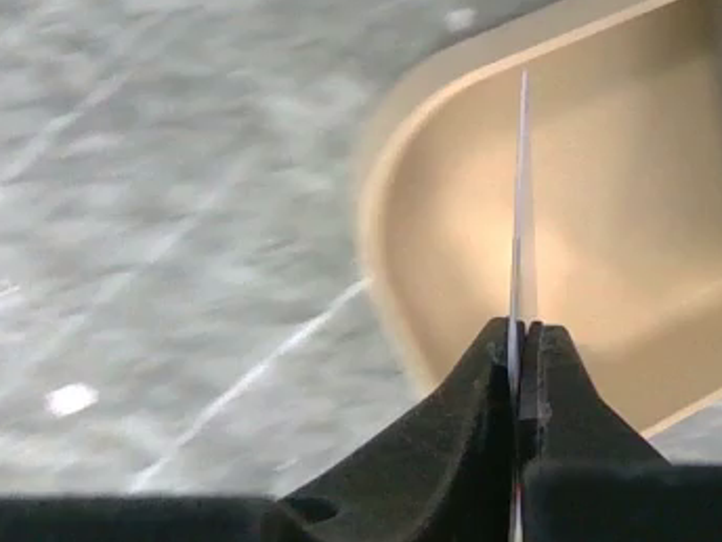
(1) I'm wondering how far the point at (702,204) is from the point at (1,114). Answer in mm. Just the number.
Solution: 174
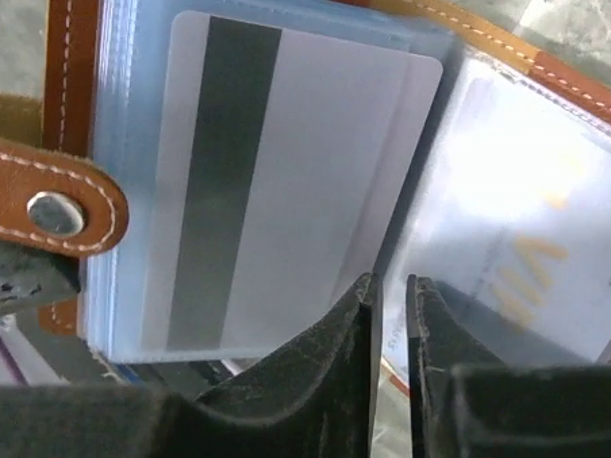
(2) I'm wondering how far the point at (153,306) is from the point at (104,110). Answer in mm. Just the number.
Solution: 48
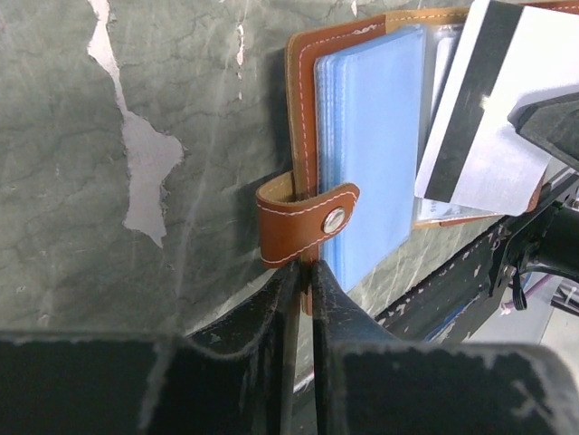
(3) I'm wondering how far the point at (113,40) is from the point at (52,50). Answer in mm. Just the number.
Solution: 13
